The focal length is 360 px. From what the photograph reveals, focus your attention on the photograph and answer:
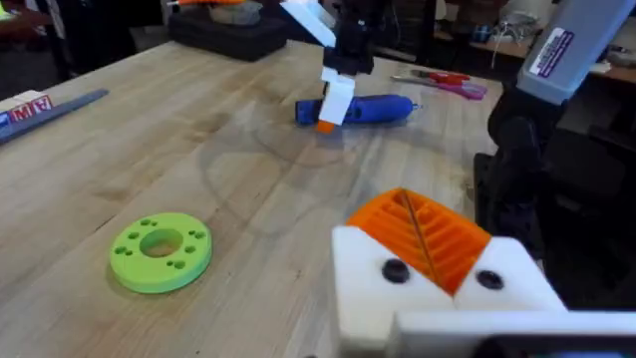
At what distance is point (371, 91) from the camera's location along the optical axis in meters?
0.742

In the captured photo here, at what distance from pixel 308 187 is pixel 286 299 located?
169 millimetres

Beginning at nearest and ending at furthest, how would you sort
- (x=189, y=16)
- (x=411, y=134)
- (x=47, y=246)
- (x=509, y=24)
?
(x=47, y=246) → (x=411, y=134) → (x=189, y=16) → (x=509, y=24)

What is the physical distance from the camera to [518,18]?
209.2 cm

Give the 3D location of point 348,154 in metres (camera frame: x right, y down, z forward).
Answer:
(0.045, -0.037, 0.537)

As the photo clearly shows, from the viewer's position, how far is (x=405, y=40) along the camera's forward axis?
66.15 inches

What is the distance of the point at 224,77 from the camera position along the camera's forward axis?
0.724m

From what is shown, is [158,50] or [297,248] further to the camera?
[158,50]

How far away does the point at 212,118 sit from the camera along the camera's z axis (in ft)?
1.910

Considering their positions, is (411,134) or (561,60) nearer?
(561,60)

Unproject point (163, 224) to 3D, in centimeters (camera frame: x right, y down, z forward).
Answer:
(-15.2, 4.5, 35.7)

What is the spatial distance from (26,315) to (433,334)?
34.1 cm

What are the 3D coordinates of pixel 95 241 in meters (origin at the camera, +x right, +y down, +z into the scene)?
(-0.220, 0.062, 0.357)

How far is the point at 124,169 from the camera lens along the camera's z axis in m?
0.454

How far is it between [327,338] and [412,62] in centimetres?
161.4

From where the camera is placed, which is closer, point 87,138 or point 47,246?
point 47,246

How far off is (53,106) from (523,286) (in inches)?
26.37

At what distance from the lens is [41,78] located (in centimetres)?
256.1

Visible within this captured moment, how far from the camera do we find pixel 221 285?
0.330 m

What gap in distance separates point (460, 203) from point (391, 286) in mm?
397

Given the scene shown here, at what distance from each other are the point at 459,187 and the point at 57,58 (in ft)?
9.059

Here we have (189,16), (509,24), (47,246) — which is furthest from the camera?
(509,24)

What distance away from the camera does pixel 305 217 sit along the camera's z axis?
41.5cm
